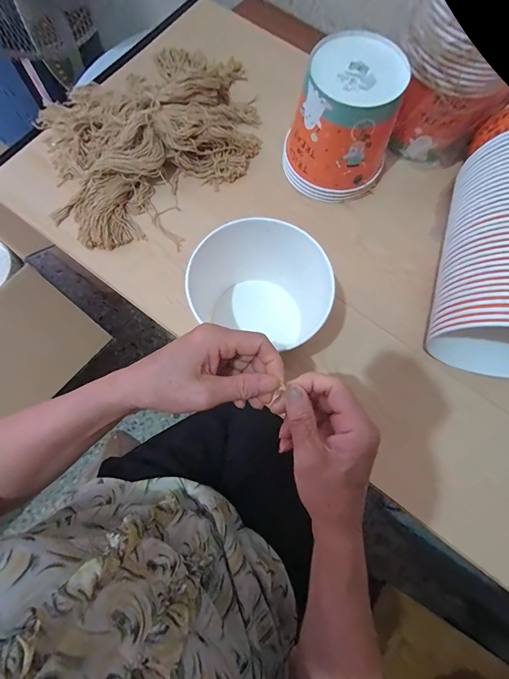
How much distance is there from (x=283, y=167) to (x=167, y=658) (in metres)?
0.63

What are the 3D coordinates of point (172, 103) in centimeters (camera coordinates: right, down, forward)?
(-13.1, -37.5, 54.1)

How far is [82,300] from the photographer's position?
1172mm

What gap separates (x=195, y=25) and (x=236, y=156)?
0.36 metres

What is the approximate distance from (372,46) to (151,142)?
1.118 ft

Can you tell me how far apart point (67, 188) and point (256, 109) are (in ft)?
1.17

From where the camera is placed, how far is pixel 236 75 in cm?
64.1

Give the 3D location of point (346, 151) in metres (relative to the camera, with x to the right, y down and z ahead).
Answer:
(0.129, -0.264, 0.479)

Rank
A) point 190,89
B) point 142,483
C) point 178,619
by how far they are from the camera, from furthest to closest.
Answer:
point 190,89 → point 142,483 → point 178,619

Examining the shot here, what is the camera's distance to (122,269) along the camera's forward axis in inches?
21.21

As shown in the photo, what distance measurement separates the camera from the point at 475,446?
47.0 cm

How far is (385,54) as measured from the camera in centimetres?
45.9

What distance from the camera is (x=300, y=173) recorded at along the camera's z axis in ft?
1.78

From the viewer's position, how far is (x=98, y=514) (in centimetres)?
37.0

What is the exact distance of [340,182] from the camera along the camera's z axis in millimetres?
535

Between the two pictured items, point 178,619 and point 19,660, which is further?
point 178,619

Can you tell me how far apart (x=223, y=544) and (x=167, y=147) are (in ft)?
1.87

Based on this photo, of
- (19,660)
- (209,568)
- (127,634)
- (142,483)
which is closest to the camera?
(19,660)

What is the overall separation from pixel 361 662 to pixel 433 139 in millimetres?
673

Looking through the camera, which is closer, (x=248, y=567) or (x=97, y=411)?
(x=97, y=411)

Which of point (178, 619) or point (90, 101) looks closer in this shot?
point (178, 619)

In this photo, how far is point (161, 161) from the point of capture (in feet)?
1.79

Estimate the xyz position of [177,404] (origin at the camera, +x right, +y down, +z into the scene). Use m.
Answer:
(-0.063, 0.054, 0.279)
